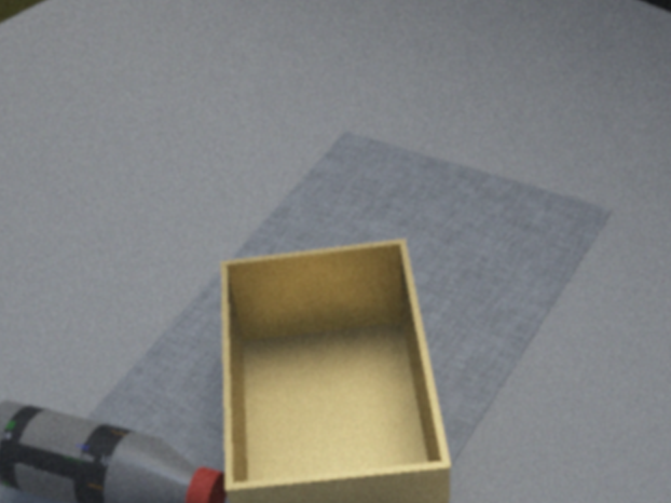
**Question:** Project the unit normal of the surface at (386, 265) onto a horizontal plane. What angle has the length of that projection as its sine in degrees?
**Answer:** 90 deg

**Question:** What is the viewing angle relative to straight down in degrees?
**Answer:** 46 deg

